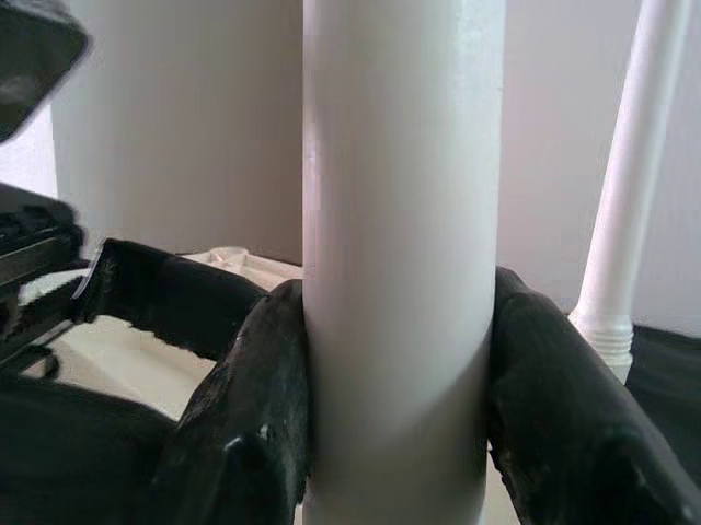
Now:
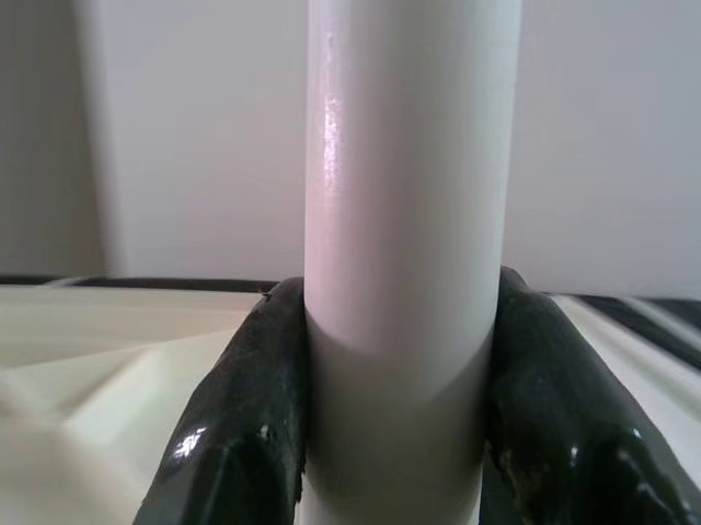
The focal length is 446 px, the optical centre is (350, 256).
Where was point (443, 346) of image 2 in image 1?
moved
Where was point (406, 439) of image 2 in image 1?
moved
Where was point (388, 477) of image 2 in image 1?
moved
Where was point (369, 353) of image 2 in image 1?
moved
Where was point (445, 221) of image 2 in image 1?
moved
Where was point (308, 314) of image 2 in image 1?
on the gripper
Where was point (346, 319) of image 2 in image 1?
moved
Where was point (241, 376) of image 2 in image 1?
on the gripper
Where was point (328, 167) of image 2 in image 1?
moved
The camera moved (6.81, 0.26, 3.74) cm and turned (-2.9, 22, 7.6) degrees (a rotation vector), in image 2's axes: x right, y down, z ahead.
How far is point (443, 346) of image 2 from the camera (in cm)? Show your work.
Same point in image 1: it moved, so can't triangulate
Estimated depth ≈ 6.5 cm
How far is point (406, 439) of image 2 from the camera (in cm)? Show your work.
Same point in image 1: it moved, so can't triangulate
Estimated depth ≈ 6.7 cm
